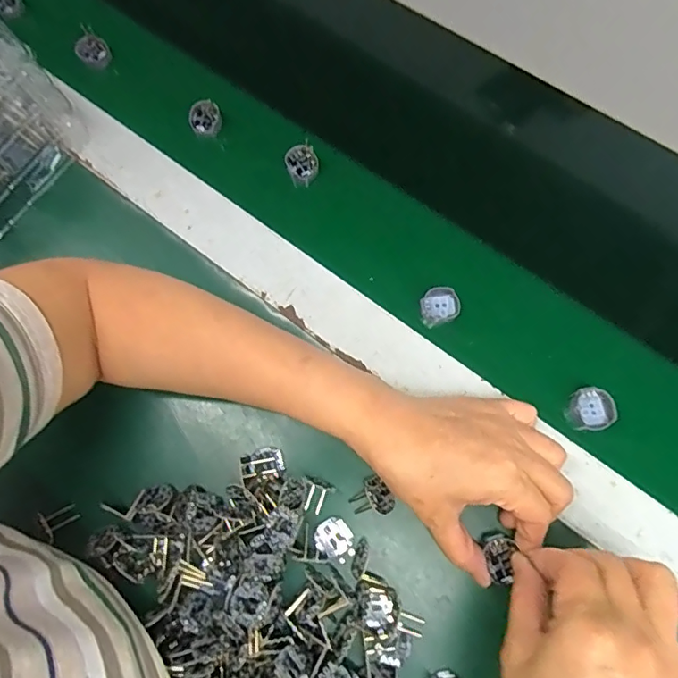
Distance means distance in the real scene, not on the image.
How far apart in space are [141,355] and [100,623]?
0.490ft

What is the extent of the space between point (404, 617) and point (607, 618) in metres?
0.129

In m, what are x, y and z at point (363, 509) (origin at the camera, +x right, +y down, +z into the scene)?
(0.016, 0.115, 0.349)

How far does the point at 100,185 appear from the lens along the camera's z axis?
41.4cm

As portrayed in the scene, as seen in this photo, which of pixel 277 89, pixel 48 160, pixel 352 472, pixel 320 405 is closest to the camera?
pixel 320 405

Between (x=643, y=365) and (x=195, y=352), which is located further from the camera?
(x=643, y=365)

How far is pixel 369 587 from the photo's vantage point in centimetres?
33.4

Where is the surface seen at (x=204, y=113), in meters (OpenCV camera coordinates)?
(-0.117, -0.196, 0.424)

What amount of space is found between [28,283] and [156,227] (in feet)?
0.398

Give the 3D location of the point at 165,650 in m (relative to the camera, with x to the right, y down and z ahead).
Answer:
(-0.105, 0.187, 0.311)

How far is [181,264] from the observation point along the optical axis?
38.8cm

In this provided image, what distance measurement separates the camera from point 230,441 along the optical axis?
0.361m

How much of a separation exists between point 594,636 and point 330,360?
191 millimetres

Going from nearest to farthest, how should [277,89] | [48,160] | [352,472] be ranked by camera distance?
[352,472]
[48,160]
[277,89]

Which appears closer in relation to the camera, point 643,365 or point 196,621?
point 196,621

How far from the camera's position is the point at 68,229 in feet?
1.353

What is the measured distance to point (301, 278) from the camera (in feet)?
1.269

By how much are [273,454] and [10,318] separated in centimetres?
18.2

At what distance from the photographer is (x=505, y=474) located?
288 mm

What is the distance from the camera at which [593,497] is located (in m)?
0.345

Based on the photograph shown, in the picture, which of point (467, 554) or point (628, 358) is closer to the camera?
point (467, 554)

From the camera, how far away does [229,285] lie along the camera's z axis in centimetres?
38.4

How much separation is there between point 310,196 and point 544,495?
0.961ft
